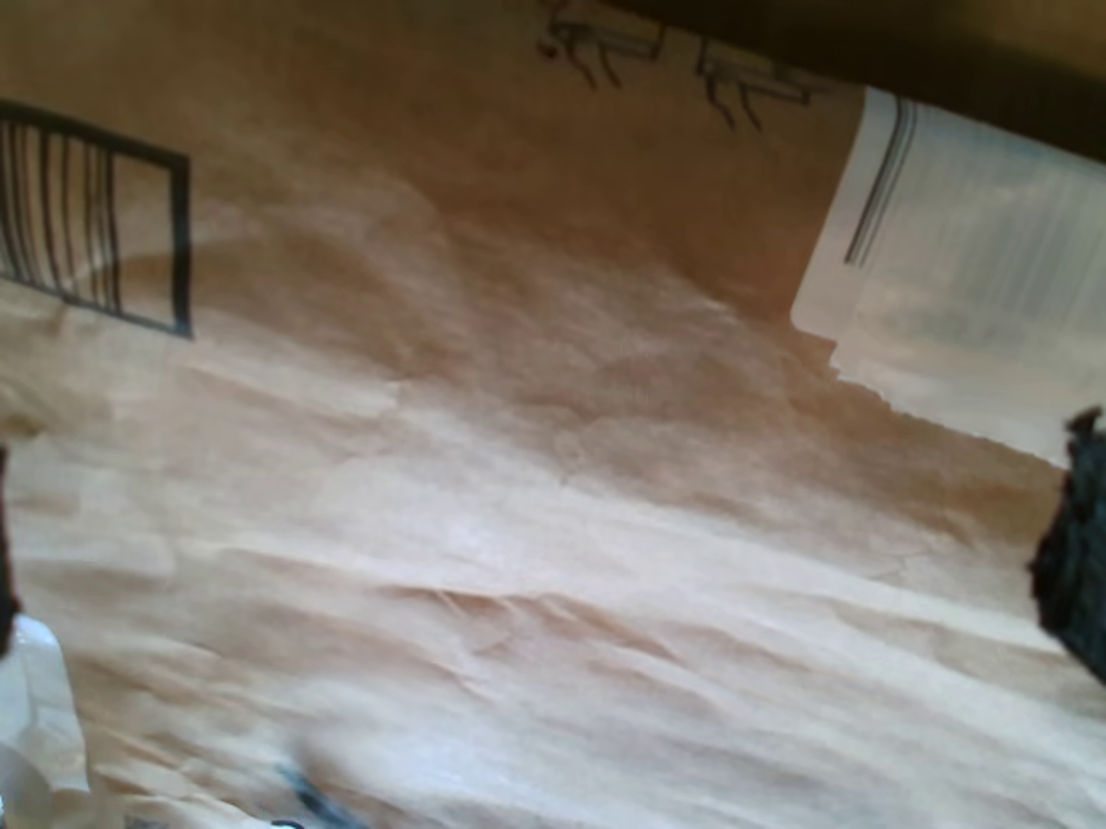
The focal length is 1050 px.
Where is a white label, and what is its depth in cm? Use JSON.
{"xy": [968, 278], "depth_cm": 15.5}
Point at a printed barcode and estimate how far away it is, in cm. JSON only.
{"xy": [97, 215], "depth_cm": 17.7}
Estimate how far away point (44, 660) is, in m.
0.372
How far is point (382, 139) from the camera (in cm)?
16.0
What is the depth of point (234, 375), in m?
0.199
